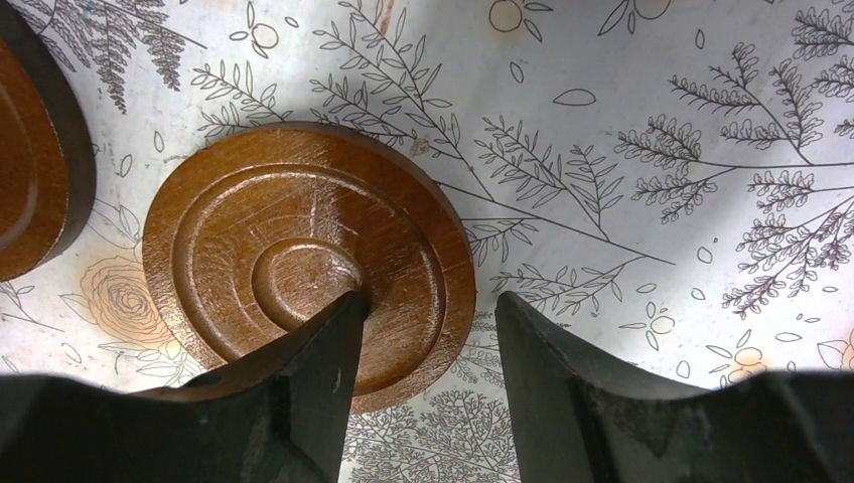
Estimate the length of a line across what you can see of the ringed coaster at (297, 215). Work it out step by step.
Actual size ~ 10.5 cm
Opposite edges: (150, 210), (473, 307)
Apparent size = sqrt((473 - 150)**2 + (307 - 210)**2) = 337 px
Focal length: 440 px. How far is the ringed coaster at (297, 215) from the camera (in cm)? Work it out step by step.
Depth = focal length * actual size / apparent size = 440 * 10.5 / 337 = 13.7 cm
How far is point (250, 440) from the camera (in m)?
0.060
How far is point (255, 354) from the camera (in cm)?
9.1
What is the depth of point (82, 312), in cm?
16.6
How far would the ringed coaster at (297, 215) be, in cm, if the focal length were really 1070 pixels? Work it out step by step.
Depth = focal length * actual size / apparent size = 1070 * 10.5 / 337 = 33.3 cm
